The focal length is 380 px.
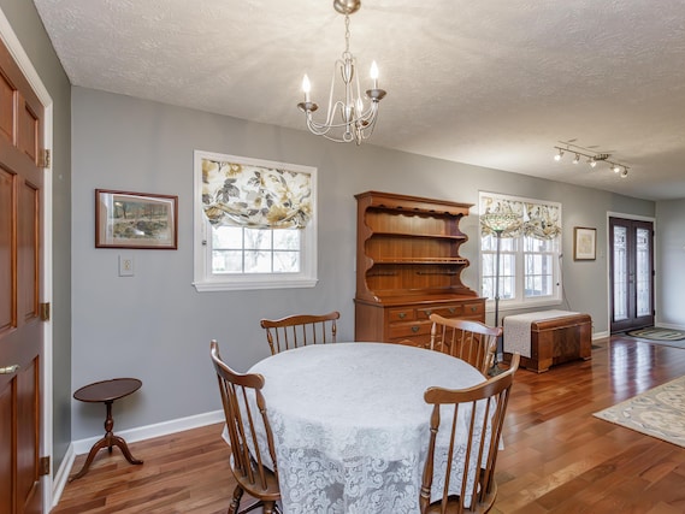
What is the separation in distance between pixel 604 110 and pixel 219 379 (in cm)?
330

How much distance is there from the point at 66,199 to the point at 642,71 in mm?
3660

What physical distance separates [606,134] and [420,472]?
3559 millimetres

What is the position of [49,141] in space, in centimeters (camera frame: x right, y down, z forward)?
(-151, -60, 195)

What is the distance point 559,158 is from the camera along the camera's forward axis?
3.90m

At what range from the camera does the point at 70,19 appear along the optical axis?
6.01ft

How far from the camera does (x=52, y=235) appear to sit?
2.00 metres

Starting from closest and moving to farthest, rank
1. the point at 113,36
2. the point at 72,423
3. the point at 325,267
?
the point at 113,36 → the point at 72,423 → the point at 325,267

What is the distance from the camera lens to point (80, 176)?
98.8 inches

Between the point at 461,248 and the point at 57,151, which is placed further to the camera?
the point at 461,248

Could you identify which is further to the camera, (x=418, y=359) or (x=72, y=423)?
(x=72, y=423)

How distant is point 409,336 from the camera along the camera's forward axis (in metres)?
3.41

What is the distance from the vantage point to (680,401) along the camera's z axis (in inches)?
132

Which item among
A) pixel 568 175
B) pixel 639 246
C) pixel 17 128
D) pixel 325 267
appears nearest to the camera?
pixel 17 128

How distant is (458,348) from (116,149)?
10.6ft

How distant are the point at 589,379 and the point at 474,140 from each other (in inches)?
110

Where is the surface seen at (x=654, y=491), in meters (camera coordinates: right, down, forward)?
(1.74, 1.31, 2.08)

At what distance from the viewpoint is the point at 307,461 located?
126cm

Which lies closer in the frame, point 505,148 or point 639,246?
point 505,148

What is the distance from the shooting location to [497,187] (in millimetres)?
4818

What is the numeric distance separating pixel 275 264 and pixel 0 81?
2.16 meters

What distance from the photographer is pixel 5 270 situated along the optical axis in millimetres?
1375

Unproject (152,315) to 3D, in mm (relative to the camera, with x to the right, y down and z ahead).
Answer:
(-1386, 430, 2739)
